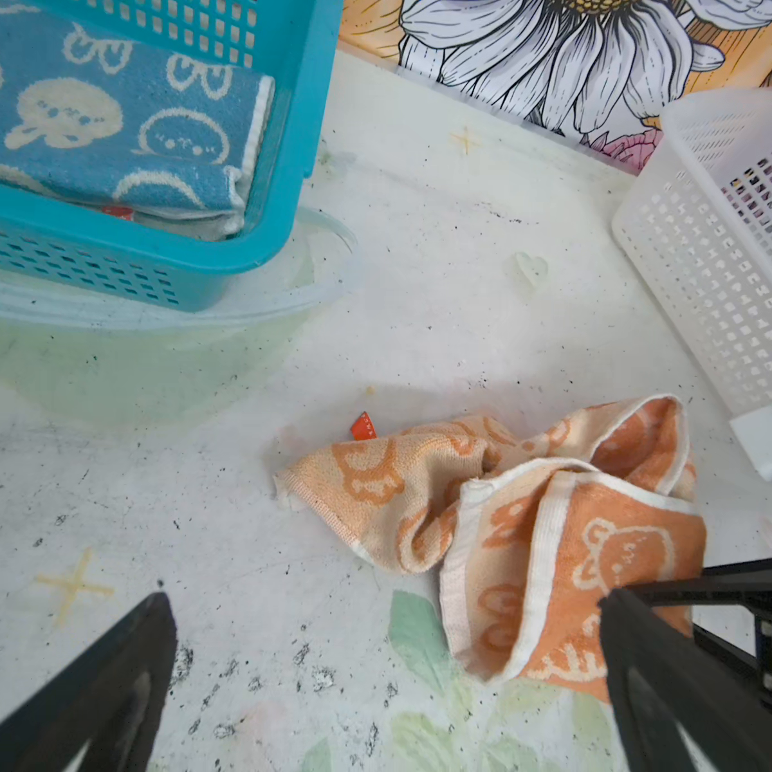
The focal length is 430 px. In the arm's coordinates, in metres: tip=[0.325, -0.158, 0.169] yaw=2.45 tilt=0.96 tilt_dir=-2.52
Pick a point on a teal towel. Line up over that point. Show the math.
Teal towel: at (9, 100)
Spot straight below the gripper: (286, 608)
Offset right in the picture ≈ -0.176 m
Offset up in the picture ≈ 0.235 m
Picture right, in the arm's axes = (cos(yaw), sin(yaw)) = (cos(2.45), sin(2.45)) = (-0.770, 0.638)
Picture up, in the arm's axes = (-sin(yaw), cos(yaw)) = (-0.638, -0.770)
Move = offset right * picture right + offset up * picture up = -0.176 * (-0.770, 0.638) + 0.235 * (-0.638, -0.770) = (-0.014, -0.293) m
Goal = tip + move = (0.325, -0.158) + (-0.014, -0.293) = (0.311, -0.451) m
Distance to move = sqrt((-0.014)^2 + (-0.293)^2) = 0.293 m
Lined up to begin with (within 0.02 m)? 0.293 >= 0.02, so no
